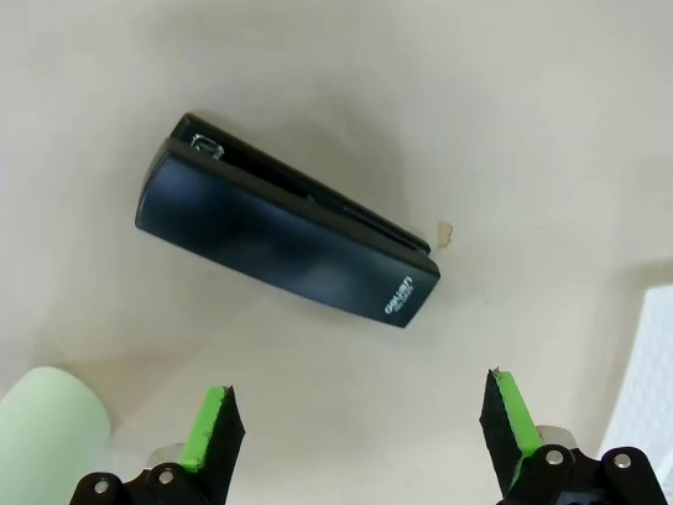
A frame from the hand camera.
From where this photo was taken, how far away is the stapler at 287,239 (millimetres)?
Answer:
140 millimeters
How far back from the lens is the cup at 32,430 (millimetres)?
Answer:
174 millimeters
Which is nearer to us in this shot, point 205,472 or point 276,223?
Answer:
point 205,472
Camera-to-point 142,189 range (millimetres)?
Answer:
124 millimeters
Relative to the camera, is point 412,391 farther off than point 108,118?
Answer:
yes
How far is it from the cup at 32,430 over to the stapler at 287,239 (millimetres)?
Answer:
168 millimeters
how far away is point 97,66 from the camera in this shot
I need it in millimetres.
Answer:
164 millimeters
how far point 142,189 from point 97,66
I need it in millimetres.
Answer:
87 millimeters
